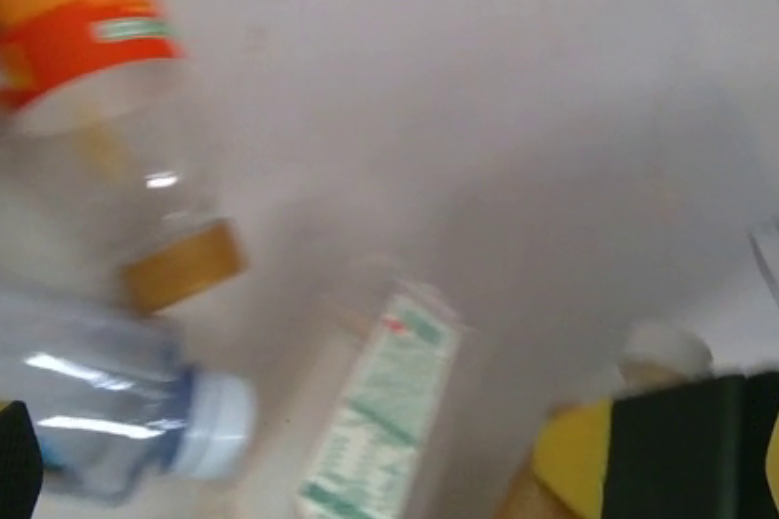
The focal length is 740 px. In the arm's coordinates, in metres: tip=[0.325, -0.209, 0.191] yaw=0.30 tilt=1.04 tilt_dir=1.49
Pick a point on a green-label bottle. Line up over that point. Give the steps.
Green-label bottle: pixel (377, 446)
Going straight down, the gripper lands at: (123, 498)
Gap right in the image ≈ 0.065 m
Gap up in the image ≈ 0.014 m
Image right, in the arm's axes = (cos(yaw), sin(yaw)) = (cos(0.30), sin(0.30)) = (0.955, 0.296)
Image up, in the arm's axes = (-sin(yaw), cos(yaw)) = (-0.296, 0.955)
Move = gap right · image right + gap up · image up = 0.065 · (0.955, 0.296) + 0.014 · (-0.296, 0.955) = (0.058, 0.033) m
Target = tip + move = (0.325, -0.209) + (0.058, 0.033) = (0.383, -0.176) m
Distance to move = √(0.058² + 0.033²) = 0.067 m
Lined up already (within 0.02 m)? 0.067 ≥ 0.02, so no
